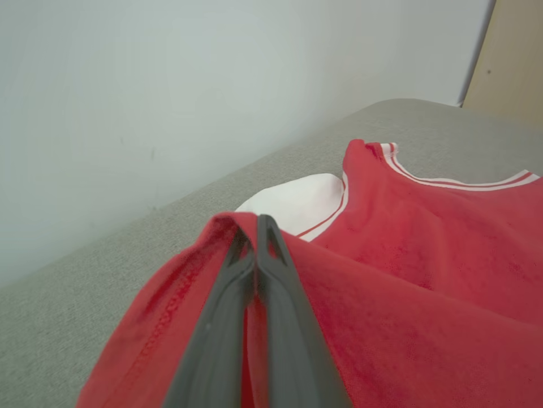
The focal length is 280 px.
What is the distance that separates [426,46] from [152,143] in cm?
83.3

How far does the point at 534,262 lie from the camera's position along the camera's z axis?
0.725ft

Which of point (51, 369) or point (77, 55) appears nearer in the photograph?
point (51, 369)

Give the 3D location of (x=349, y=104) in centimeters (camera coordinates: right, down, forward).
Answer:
(19.3, -24.5, 69.9)

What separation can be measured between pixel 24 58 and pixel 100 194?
18.8 centimetres

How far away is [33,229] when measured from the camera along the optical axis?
350mm

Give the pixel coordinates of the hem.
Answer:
(156, 317)

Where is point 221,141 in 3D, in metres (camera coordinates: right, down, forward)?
(-0.091, -0.114, 0.500)

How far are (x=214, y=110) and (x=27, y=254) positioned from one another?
1.175 ft

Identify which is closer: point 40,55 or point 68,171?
point 40,55

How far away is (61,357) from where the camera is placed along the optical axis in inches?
6.11

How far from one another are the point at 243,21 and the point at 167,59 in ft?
0.464

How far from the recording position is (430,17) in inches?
30.39

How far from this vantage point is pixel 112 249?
0.244 metres

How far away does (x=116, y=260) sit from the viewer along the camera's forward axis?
23.2 cm

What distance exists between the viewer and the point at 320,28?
0.537 m

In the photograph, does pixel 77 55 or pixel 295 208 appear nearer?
pixel 295 208

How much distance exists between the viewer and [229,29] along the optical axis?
0.423 m
